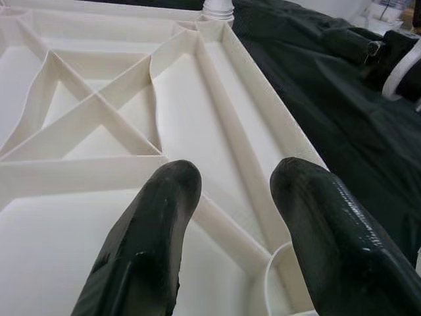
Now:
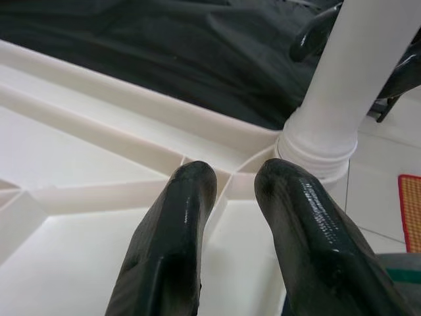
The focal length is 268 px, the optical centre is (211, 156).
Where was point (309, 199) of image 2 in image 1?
on the gripper
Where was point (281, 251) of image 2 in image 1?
on the gripper
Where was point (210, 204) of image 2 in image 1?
on the gripper
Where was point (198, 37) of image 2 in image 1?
[316, 83]
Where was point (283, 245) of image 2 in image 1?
on the gripper
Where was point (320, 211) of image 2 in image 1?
on the gripper
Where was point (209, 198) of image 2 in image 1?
on the gripper
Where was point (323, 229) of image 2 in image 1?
on the gripper
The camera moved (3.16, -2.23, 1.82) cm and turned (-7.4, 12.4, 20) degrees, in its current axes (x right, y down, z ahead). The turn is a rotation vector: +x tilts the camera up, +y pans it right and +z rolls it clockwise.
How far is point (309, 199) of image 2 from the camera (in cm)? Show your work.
Same point in image 1: it moves with the camera, so can't triangulate
Estimated depth ≈ 6.6 cm
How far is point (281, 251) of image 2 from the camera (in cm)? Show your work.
Same point in image 1: it moves with the camera, so can't triangulate
Estimated depth ≈ 7.3 cm
